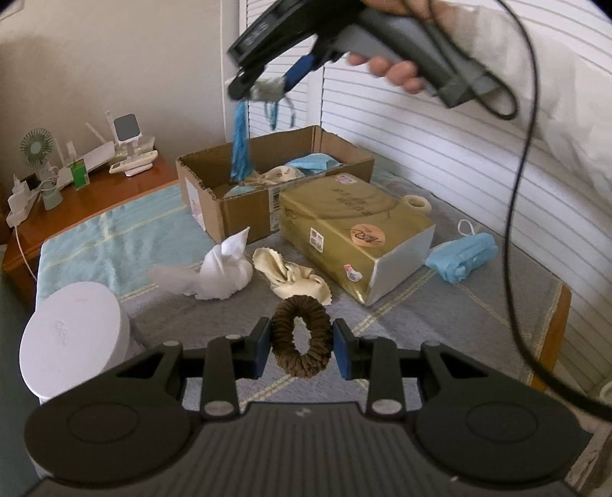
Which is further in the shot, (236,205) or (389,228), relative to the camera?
(236,205)

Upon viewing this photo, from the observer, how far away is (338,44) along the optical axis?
17.6 cm

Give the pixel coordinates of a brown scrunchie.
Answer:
(301,340)

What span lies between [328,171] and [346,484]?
30.9 centimetres

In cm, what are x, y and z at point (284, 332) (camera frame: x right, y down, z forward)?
(-0.9, 3.7, 13.6)

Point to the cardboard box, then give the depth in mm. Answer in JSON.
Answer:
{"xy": [245, 199], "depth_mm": 267}

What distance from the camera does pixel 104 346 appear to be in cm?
13.2

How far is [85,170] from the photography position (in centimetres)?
54.0

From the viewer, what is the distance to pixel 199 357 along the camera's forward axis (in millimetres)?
88

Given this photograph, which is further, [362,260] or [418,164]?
[418,164]

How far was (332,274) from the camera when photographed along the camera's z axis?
0.261 meters

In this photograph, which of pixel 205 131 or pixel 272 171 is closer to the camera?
pixel 272 171

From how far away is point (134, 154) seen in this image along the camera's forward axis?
62.9 cm

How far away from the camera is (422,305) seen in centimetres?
24.7

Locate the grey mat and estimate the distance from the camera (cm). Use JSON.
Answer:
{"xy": [478, 306], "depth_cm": 24.4}

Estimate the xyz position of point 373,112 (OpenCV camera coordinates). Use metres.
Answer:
(0.126, -0.259, 0.456)

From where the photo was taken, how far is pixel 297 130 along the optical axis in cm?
40.9

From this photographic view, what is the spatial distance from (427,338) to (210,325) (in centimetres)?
18.5

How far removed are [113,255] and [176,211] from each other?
4.24 inches

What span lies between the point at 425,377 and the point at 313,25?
0.232 meters
